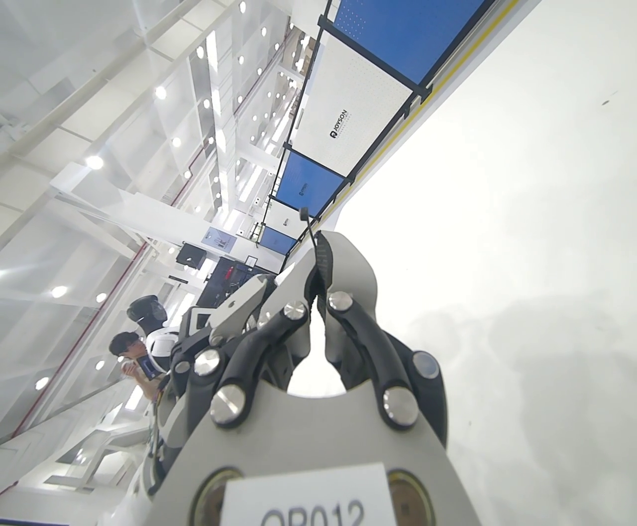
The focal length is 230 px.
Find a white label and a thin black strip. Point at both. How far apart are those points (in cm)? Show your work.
White label: at (352, 495), depth ≈ 4.3 cm
Thin black strip: at (324, 22), depth ≈ 183.4 cm
Offset in the image plane ≈ 192.0 cm
Depth offset = 183.4 − 4.3 = 179.1 cm
Total distance = √(offset in the image plane² + depth offset²) = √(192.0² + 179.1²) = 262.6 cm
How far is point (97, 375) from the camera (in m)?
4.783
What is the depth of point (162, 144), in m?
4.636
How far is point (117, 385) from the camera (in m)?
4.980
